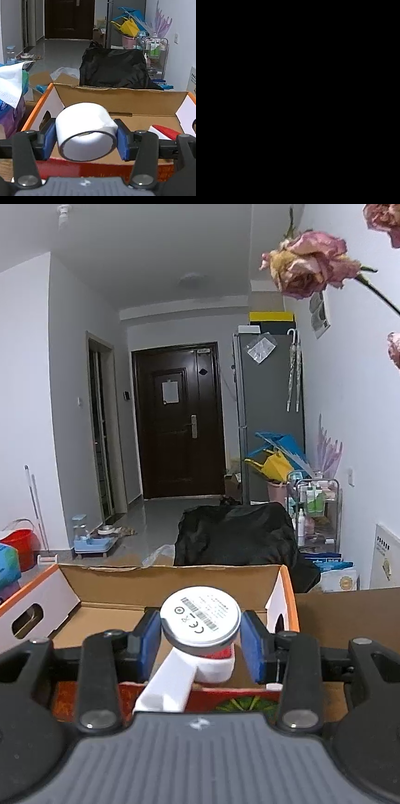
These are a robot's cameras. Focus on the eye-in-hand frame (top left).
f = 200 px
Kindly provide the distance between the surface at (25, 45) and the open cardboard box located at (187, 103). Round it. 11 ft
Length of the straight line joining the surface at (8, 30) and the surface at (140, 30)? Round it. 6 ft
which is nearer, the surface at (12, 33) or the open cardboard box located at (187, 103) The open cardboard box located at (187, 103)
